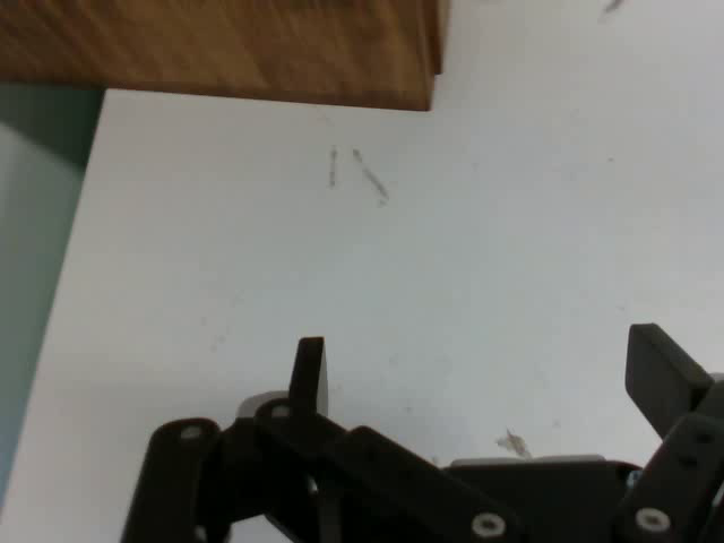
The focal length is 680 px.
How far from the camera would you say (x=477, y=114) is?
45.0cm

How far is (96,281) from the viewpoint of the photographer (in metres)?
0.46

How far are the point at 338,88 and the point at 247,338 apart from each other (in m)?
0.17

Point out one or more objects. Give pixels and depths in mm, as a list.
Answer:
- wooden box (226, 51): 419 mm

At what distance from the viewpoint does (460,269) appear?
42.6 centimetres

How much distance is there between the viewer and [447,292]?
1.391 ft

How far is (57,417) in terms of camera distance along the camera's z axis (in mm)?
439

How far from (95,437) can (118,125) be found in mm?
213

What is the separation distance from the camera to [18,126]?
0.52 m

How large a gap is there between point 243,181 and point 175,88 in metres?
0.08

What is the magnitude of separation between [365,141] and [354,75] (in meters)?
0.05

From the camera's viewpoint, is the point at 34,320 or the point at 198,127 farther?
the point at 34,320

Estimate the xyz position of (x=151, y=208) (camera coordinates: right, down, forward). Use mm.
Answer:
(-143, -42, 465)

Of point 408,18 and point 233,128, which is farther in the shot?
point 233,128

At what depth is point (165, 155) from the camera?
473 mm

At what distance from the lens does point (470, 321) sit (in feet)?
1.37

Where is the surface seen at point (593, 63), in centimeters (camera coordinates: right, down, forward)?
(15.0, -13.4, 44.8)
